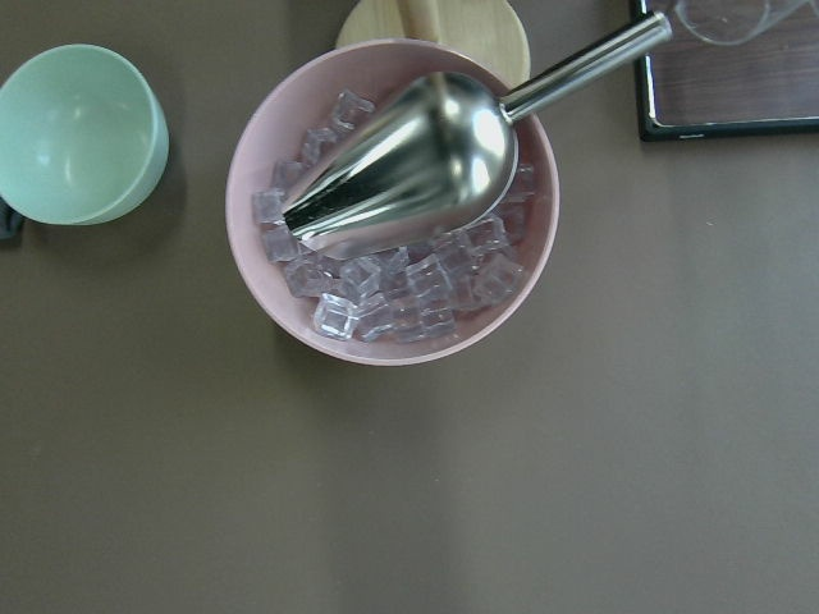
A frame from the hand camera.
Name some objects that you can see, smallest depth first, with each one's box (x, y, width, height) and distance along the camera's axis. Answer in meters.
1. metal ice scoop: [284, 13, 388, 245], 0.335 m
2. clear ice cube: [473, 252, 50, 54], 0.369 m
3. clear ice cube: [503, 164, 32, 38], 0.372 m
4. clear ice cube: [465, 212, 44, 45], 0.376 m
5. clear ice cube: [314, 293, 43, 47], 0.380 m
6. pink bowl: [227, 40, 332, 326], 0.381 m
7. clear ice cube: [431, 229, 44, 51], 0.381 m
8. clear ice cube: [252, 188, 33, 36], 0.383 m
9. clear ice cube: [340, 256, 41, 46], 0.383 m
10. clear ice cube: [406, 253, 46, 44], 0.384 m
11. clear ice cube: [356, 293, 37, 50], 0.387 m
12. clear ice cube: [389, 294, 36, 49], 0.387 m
13. clear ice cube: [261, 223, 38, 39], 0.388 m
14. clear ice cube: [284, 255, 49, 43], 0.389 m
15. clear ice cube: [273, 161, 33, 32], 0.392 m
16. clear ice cube: [331, 90, 44, 46], 0.398 m
17. clear ice cube: [302, 128, 36, 40], 0.403 m
18. brown tray: [636, 5, 183, 136], 0.427 m
19. mint green bowl: [0, 45, 169, 180], 0.476 m

